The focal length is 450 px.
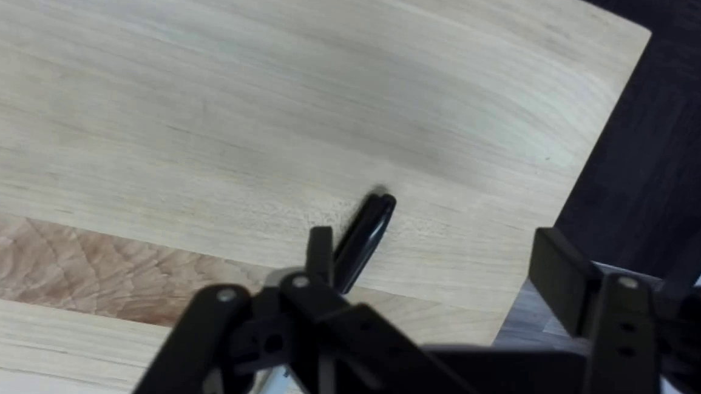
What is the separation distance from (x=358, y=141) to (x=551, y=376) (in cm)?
12.7

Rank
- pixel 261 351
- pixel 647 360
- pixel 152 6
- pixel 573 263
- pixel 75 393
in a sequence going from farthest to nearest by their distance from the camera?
pixel 75 393 → pixel 152 6 → pixel 573 263 → pixel 261 351 → pixel 647 360

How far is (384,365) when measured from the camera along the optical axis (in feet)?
0.268

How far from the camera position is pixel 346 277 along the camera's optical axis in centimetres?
20.7

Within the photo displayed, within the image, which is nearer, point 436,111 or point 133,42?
point 133,42

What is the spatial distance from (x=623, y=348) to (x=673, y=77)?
132.0cm

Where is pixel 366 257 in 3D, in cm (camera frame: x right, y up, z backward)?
(0.8, -2.8, -20.5)

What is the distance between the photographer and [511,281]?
22.9cm

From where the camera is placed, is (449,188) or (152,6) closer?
(152,6)

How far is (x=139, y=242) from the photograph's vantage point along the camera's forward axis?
0.196m

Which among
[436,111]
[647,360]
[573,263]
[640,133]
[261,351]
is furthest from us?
[640,133]

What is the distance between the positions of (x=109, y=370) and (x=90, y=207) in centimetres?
8.6

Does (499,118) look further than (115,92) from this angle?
Yes

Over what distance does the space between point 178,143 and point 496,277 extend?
164mm

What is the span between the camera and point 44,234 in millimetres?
190

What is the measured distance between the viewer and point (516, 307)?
1.337 m

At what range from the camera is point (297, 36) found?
175mm

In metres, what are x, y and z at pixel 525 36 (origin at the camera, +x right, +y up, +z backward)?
(0.073, 0.067, -0.186)

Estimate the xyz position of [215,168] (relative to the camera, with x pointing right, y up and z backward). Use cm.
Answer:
(-5.7, 1.2, -18.9)

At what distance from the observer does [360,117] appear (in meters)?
0.190

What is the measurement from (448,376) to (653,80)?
131.3 cm

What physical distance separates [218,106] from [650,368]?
0.162m

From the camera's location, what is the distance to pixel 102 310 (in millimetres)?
206
